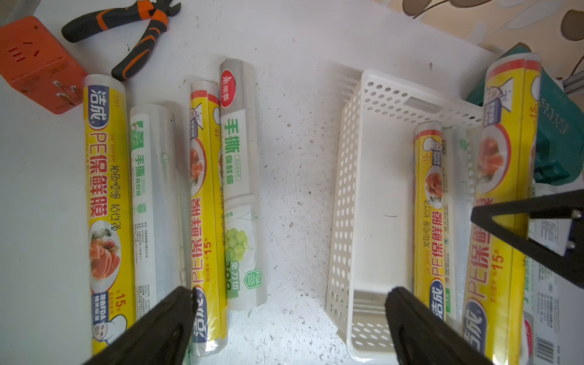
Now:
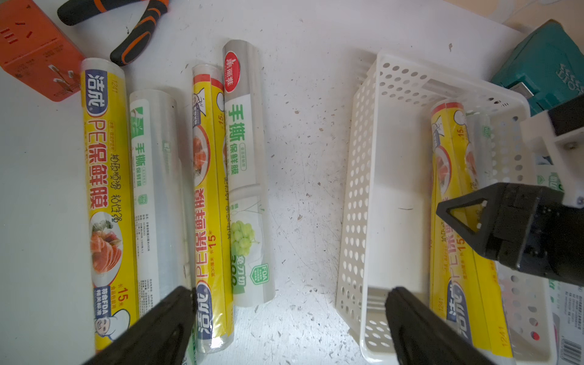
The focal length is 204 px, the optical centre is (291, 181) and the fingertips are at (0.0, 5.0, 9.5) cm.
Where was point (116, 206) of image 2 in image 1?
[116, 215]
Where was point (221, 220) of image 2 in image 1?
[216, 228]
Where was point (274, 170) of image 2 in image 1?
[267, 179]
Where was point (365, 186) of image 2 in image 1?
[352, 195]
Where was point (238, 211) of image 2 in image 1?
[232, 219]
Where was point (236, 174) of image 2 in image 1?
[231, 183]
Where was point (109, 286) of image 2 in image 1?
[107, 292]
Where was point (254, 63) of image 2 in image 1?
[248, 80]
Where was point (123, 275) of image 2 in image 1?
[120, 281]
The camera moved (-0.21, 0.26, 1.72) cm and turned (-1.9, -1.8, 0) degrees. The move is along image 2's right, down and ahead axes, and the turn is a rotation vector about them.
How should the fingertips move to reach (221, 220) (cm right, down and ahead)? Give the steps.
Same point in image 1: (216, 228)
Lens distortion: small
Corrected for the turn = (216, 228) rotated by (1.9, 1.8, 0) degrees = (224, 220)
Shift in x = 224 - 221 = 3 px, too small to triangulate
Estimated depth ≈ 23.4 cm
Right of the camera ≈ -8.0 cm
Down from the camera ≈ 4.2 cm
Offset = (right, down, depth) - fingertips = (-8.0, 4.2, 23.4) - (0.0, 5.0, 9.5) = (-8.0, -0.8, 13.9) cm
Would closing now pinch that exact spot? no
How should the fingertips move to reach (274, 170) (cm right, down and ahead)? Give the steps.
Same point in image 1: (267, 179)
Lens distortion: small
Corrected for the turn = (267, 179) rotated by (1.9, 1.8, 0) degrees = (273, 172)
Shift in y = 172 - 170 = 2 px, too small to triangulate
Estimated depth ≈ 29.2 cm
Right of the camera ≈ -2.3 cm
Down from the camera ≈ -1.5 cm
Offset = (right, down, depth) - fingertips = (-2.3, -1.5, 29.2) - (0.0, 5.0, 9.5) = (-2.3, -6.5, 19.7) cm
Would closing now pinch that exact spot? no
